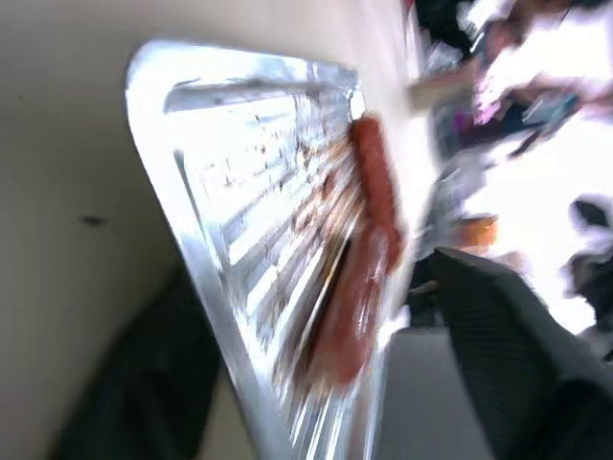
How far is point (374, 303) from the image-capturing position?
0.15m

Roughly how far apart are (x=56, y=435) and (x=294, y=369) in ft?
0.21

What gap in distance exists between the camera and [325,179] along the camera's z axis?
17.7cm

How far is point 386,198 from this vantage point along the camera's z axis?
23.5 cm

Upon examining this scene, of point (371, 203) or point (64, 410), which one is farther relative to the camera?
point (371, 203)

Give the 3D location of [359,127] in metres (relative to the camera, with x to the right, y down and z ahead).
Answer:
(0.032, -0.063, 0.229)

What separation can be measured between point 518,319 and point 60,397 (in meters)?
0.09

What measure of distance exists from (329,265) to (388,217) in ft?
0.29

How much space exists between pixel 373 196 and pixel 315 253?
0.10 metres

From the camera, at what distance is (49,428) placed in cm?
7.0

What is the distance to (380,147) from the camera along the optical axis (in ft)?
0.76

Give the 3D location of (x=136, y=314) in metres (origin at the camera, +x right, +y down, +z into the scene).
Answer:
(-0.032, 0.016, 0.072)

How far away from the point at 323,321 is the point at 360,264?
3.6 centimetres

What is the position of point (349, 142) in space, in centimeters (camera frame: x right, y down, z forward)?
(2.6, -5.3, 22.6)

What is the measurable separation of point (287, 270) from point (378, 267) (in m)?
0.06

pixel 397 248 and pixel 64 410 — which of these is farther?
pixel 397 248

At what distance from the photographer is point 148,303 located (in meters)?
0.07

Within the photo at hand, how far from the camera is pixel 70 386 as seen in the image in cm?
7.4

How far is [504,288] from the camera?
0.07 meters

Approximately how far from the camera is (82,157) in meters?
0.07
